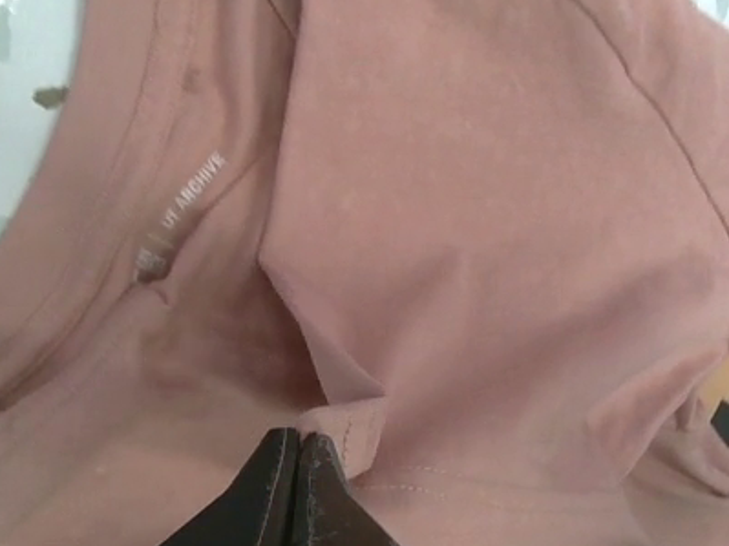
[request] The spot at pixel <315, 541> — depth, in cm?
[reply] 8.6 cm or so.
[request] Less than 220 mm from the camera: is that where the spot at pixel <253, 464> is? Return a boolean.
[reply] true
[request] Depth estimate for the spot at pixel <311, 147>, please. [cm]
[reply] Roughly 20.2 cm from the viewpoint.
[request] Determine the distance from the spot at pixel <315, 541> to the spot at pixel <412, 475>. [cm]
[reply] About 12.8 cm, straight-line.
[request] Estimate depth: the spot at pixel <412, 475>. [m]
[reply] About 0.209 m.
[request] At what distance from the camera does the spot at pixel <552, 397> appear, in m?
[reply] It's roughly 0.224 m from the lens.
